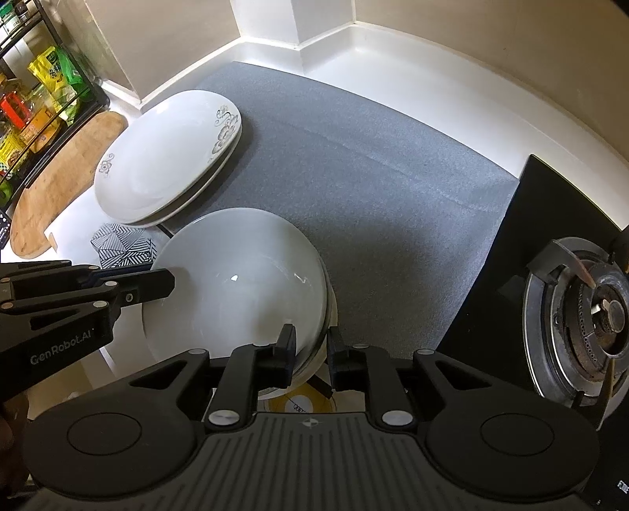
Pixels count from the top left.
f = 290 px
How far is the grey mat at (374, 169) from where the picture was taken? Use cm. 30.3 cm
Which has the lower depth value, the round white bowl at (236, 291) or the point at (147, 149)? the round white bowl at (236, 291)
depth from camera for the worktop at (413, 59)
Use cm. 38.6 cm
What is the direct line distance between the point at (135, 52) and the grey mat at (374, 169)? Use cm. 40.9 cm
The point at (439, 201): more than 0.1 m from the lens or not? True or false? true
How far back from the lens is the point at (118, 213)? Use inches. 11.3 in
